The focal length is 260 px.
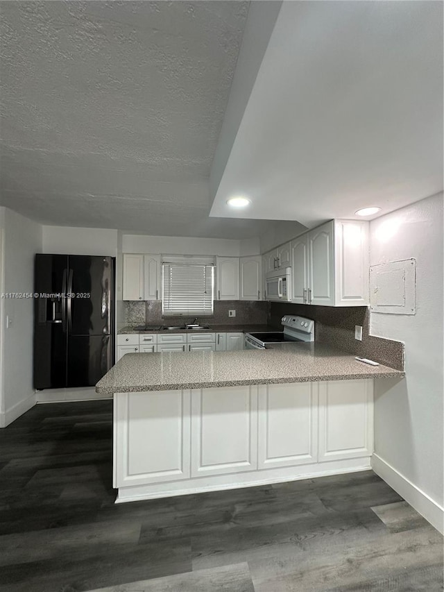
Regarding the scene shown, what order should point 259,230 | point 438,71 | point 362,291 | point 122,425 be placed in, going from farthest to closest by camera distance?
point 259,230 → point 362,291 → point 122,425 → point 438,71

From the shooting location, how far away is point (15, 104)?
4.00ft

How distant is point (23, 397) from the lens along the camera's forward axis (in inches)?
127

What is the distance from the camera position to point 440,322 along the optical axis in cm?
163

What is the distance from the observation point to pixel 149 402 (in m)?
1.83

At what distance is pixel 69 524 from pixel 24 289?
103 inches

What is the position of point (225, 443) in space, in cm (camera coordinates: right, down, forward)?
(3, 110, 194)

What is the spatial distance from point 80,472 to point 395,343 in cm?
270

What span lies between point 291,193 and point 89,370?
10.7 feet

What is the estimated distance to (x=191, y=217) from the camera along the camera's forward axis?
3064 mm

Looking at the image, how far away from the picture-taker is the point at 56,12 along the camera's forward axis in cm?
81

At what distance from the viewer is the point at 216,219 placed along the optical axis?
3162 mm

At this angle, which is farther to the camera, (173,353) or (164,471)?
(173,353)

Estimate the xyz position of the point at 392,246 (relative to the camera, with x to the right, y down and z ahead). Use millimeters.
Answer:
(1302, -376, 1986)

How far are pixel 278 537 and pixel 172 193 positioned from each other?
102 inches

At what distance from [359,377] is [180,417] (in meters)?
1.30

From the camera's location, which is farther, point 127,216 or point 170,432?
point 127,216

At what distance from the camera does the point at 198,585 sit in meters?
1.29

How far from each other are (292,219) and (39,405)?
3.86 metres

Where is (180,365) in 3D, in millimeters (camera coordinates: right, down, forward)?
(-326, 538, 2016)

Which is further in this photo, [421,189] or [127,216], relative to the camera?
[127,216]

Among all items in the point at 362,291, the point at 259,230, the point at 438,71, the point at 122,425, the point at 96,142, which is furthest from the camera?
the point at 259,230

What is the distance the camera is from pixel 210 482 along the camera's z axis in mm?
1931
